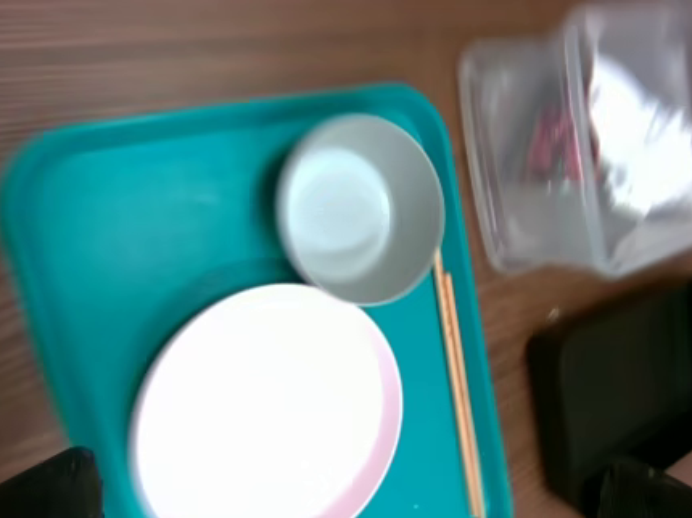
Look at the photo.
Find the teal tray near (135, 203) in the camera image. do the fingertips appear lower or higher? lower
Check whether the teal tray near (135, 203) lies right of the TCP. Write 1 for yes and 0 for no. 0
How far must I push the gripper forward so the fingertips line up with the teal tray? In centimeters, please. 22.9 cm
